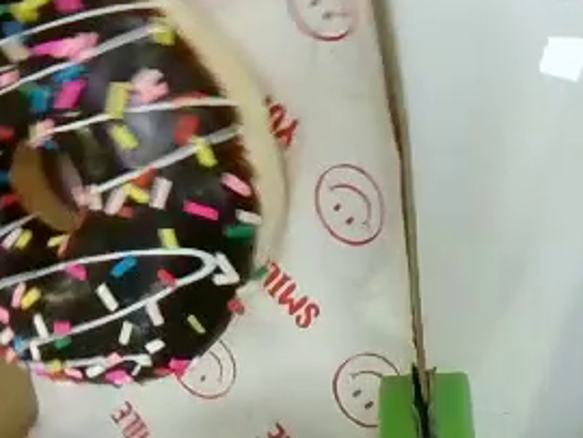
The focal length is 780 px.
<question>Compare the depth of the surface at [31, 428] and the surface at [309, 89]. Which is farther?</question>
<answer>surface at [31, 428]</answer>
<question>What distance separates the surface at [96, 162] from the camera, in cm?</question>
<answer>14.1</answer>
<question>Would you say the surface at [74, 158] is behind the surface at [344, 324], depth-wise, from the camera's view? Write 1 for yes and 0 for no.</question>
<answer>0</answer>
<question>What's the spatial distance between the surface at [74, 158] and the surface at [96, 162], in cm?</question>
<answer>0.5</answer>
